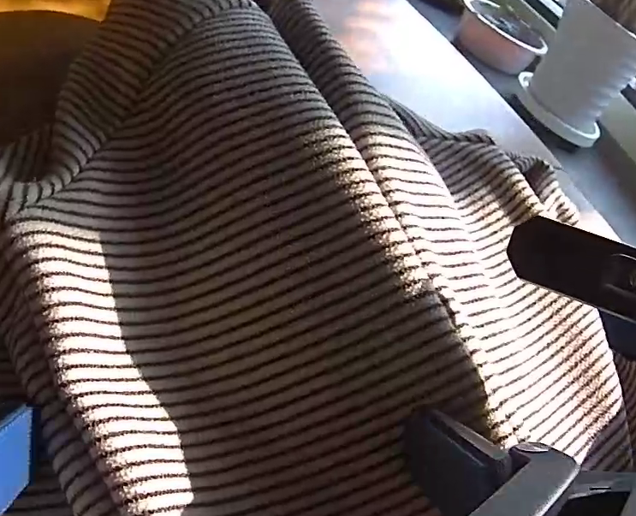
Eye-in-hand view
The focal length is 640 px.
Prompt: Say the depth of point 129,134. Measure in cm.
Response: 19.3 centimetres.

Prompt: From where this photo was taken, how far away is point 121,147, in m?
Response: 0.190 metres.

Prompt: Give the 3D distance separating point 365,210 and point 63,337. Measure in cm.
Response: 8.1 centimetres.

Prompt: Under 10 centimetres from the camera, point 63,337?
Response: No.

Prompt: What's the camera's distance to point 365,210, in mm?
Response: 165 millimetres.

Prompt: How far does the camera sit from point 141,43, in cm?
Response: 20.6 centimetres.

